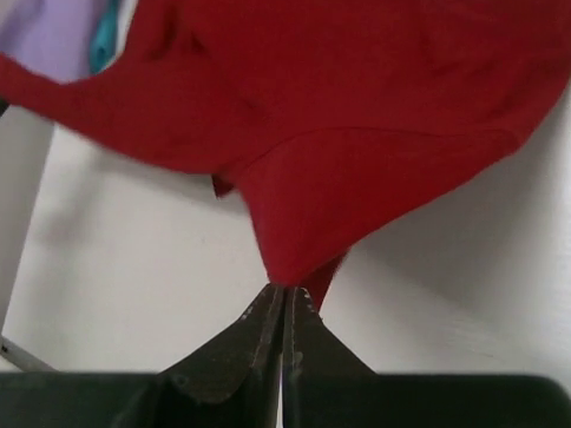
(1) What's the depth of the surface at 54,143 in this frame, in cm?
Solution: 77.5 cm.
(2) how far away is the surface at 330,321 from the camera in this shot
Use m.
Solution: 0.357 m.
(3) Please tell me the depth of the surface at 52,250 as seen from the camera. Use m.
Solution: 0.696 m.
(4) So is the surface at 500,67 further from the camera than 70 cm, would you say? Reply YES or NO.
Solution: NO.
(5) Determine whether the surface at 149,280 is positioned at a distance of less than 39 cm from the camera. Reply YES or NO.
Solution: NO.
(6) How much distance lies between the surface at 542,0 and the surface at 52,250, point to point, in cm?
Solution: 67.6 cm.
